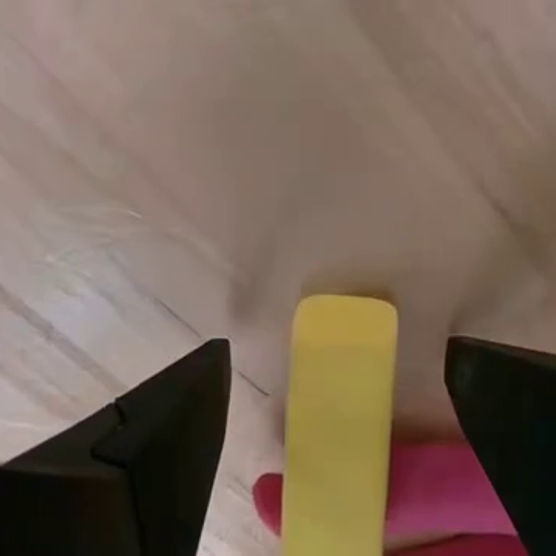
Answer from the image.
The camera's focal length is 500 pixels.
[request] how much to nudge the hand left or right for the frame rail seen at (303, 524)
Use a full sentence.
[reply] I can't tell, because I don't see any frame rail.
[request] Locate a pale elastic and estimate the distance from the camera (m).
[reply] This photo doesn't show any pale elastic.
[request] Can you tell me how I should move the hand, sideways, vertically and forward or back, to get to the yellow block seen at (340, 417)? Tell me briefly.
[reply] 0.002 m left, 0.005 m down and 0.013 m back.
